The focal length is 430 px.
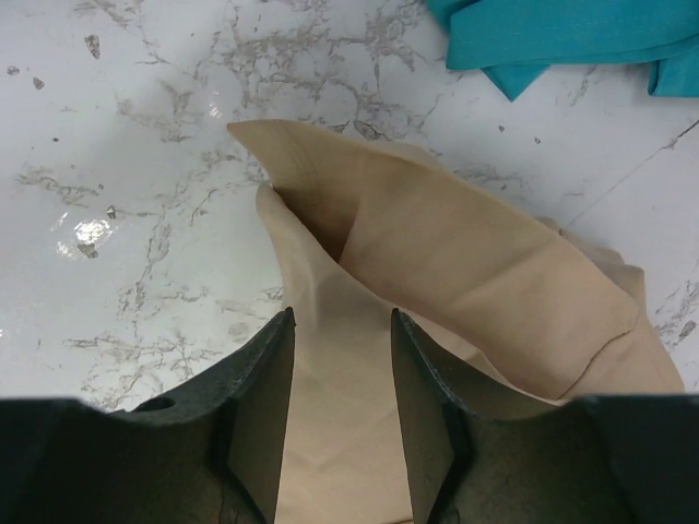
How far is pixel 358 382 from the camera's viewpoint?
0.170 metres

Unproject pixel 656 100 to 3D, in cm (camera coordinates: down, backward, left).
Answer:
(-9.3, -24.3, -17.8)

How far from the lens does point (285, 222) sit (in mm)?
178

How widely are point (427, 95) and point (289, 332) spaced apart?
6.31 inches

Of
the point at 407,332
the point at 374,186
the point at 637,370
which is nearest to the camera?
the point at 407,332

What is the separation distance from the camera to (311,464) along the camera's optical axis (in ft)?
0.600

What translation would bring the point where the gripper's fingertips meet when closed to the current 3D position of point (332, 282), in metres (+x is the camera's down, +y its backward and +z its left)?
(-0.014, -0.010, 0.004)

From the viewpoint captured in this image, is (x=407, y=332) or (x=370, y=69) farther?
(x=370, y=69)

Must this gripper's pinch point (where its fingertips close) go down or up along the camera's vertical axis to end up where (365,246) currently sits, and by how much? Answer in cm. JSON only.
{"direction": "up", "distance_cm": 2.7}

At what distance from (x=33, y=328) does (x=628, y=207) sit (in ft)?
1.157

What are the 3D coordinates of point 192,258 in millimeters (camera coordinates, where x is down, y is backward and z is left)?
(-3, -237, 86)

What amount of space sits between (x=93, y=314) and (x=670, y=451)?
26.6 cm

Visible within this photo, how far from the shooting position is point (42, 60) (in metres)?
0.209

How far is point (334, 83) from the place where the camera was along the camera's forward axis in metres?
0.225

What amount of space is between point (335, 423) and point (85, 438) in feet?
0.489

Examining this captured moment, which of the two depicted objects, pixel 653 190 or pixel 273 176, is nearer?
pixel 273 176

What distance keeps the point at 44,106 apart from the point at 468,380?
241 mm

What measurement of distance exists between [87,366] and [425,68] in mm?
252

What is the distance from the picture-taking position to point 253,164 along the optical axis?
23.0 cm

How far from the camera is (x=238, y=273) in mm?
241

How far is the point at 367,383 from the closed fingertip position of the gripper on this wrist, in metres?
0.036

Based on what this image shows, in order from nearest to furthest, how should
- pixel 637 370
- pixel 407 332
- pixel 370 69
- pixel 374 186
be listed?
pixel 407 332, pixel 374 186, pixel 637 370, pixel 370 69

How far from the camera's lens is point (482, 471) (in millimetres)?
56

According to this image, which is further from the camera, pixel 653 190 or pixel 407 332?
pixel 653 190

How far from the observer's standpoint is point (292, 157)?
0.169 m

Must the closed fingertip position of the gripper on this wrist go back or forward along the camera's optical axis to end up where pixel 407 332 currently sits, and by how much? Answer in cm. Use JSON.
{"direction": "back", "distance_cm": 2.6}

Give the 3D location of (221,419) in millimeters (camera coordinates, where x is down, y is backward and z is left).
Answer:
(24, -66, 20)
